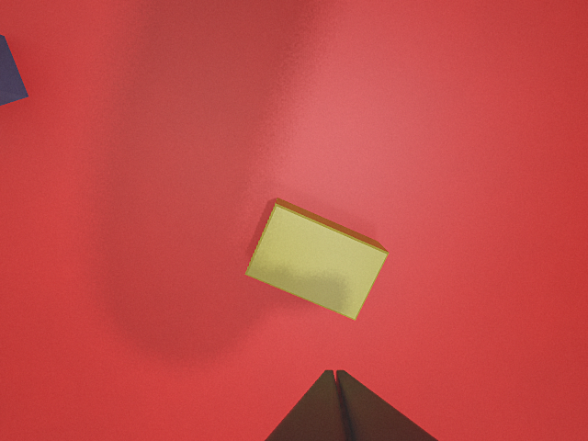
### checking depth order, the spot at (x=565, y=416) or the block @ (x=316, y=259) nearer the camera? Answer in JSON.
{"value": "block @ (x=316, y=259)"}

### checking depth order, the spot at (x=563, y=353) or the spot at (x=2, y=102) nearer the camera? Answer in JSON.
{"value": "spot at (x=2, y=102)"}

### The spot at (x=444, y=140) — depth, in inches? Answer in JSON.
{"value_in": 9.9}

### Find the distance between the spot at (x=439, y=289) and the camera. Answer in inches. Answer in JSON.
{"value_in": 10.6}

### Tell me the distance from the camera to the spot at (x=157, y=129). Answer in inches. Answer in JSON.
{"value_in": 9.8}

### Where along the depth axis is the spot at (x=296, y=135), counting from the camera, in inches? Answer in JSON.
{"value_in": 9.9}

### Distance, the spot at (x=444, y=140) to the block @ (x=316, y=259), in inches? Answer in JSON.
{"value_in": 4.7}

